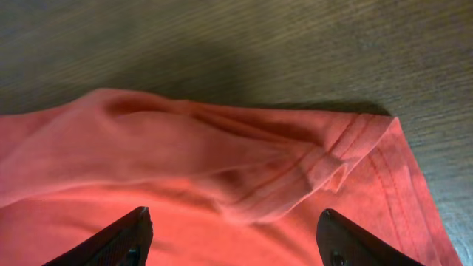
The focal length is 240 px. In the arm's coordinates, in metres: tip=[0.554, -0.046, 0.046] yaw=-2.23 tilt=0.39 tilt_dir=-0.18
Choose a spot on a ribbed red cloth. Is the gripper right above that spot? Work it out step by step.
Ribbed red cloth: pixel (237, 172)
Going straight down, the gripper lands at: (248, 188)
Offset right in the picture ≈ -0.006 m
Offset up in the picture ≈ 0.008 m
Picture right, in the arm's axes = (cos(yaw), sin(yaw)) = (cos(-2.23), sin(-2.23)) = (-0.612, -0.790)
Picture up, in the arm's axes = (-sin(yaw), cos(yaw)) = (0.790, -0.612)
Move = offset right × picture right + offset up × picture up = -0.006 × (-0.612, -0.790) + 0.008 × (0.790, -0.612) = (0.010, 0.000) m
Target = tip + move = (0.554, -0.046) + (0.010, 0.000) = (0.564, -0.046) m
Length of the move = √(0.010² + 0.000²) = 0.010 m
Lined up (within 0.02 m)? 0.010 < 0.02, so yes
